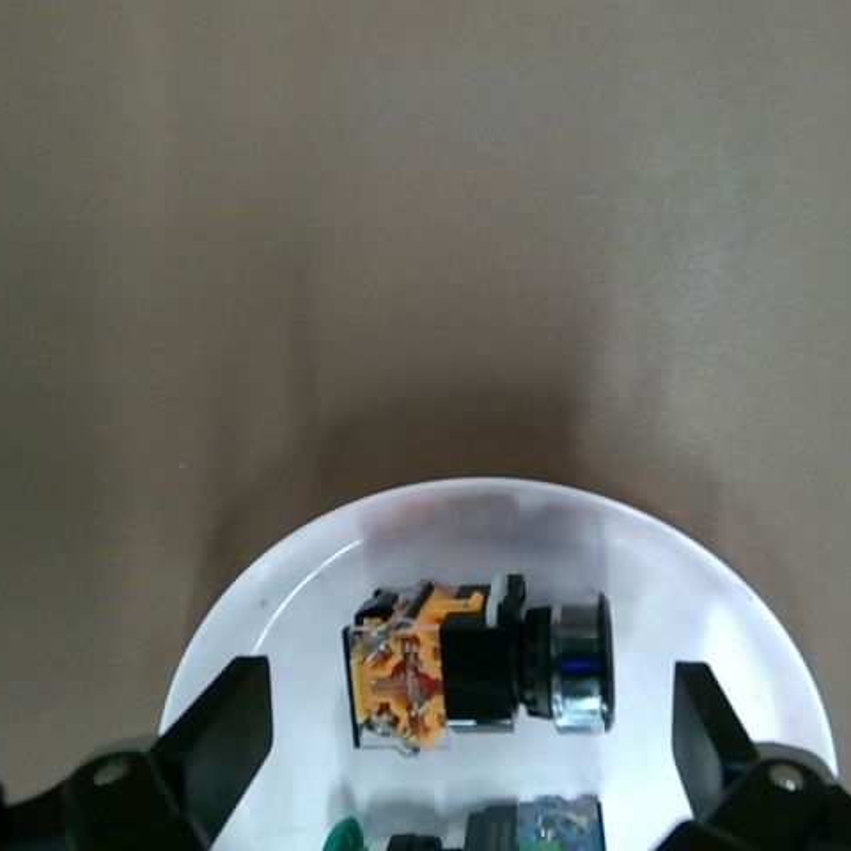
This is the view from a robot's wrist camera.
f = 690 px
(1) Does the white plate at [697, 594] lie to the left of the claw here?
Solution: No
(2) Taking the orange switch at [483, 669] as the fixed target, in which direction, right or left, must the white plate at [697, 594] travel within the frame?
Solution: Left
(3) which way vertically in the image should the gripper go to move toward the white plate at [697, 594], down or up?
Solution: Up
